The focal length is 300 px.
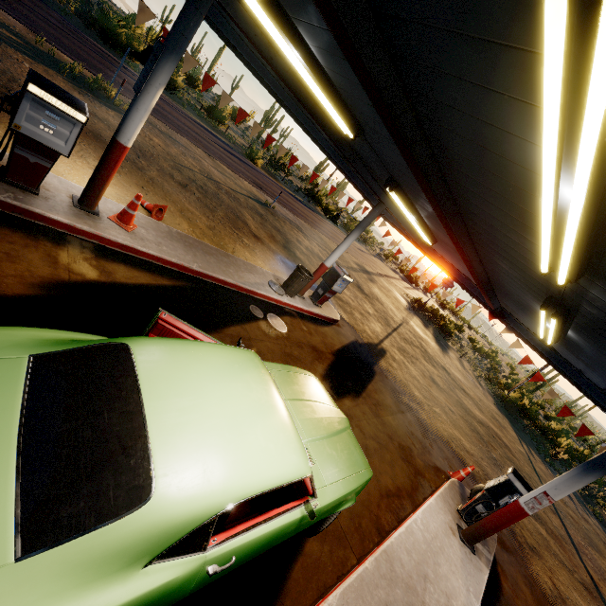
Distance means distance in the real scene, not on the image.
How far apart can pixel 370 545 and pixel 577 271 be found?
461 centimetres

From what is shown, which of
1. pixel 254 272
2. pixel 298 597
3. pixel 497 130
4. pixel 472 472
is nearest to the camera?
pixel 497 130

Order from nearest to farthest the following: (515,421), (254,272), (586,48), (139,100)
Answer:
(586,48) < (139,100) < (254,272) < (515,421)

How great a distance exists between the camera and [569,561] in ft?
33.7

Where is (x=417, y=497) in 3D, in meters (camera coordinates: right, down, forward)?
(2.45, 4.17, 6.50)

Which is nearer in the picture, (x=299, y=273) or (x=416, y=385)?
(x=299, y=273)

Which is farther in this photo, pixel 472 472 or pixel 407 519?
pixel 472 472

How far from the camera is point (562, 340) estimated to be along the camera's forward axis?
6.09 metres

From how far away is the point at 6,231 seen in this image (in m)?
4.13

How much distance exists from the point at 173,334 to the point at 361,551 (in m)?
4.07

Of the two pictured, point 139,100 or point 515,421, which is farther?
point 515,421

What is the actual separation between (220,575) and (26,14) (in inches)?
726

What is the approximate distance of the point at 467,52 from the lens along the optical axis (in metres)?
1.69

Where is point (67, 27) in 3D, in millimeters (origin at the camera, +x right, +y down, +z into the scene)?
(-11442, -13376, 14734)

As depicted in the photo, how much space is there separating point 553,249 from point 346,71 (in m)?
2.79

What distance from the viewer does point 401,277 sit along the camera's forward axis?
54438 mm

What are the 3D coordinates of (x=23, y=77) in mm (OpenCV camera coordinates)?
(-7070, -5706, 7656)

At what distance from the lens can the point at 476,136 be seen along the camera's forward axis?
7.68ft

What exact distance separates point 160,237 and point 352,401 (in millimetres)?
5964

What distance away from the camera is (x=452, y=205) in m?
4.16

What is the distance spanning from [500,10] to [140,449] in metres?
2.94

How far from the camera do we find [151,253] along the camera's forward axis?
588cm

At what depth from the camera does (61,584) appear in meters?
1.45
